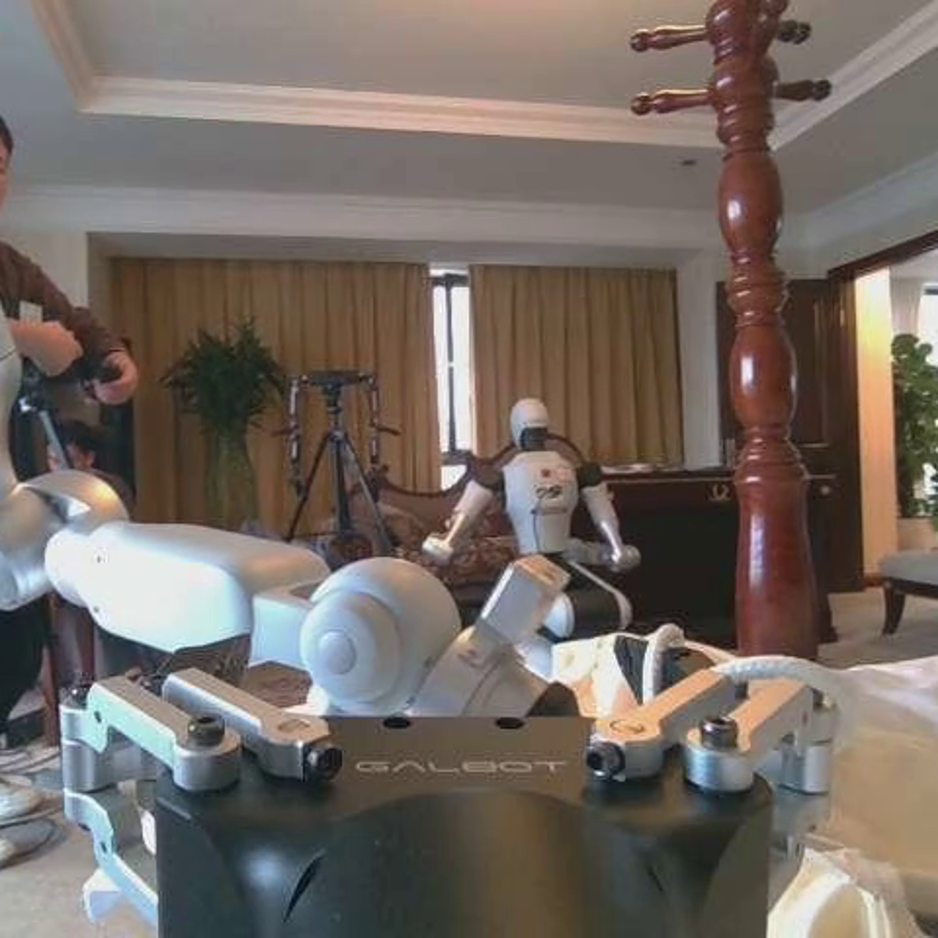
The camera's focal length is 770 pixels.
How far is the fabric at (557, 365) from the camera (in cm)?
579.0
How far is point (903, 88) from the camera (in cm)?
336.8
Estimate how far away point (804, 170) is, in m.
4.296
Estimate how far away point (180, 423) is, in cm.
493.5
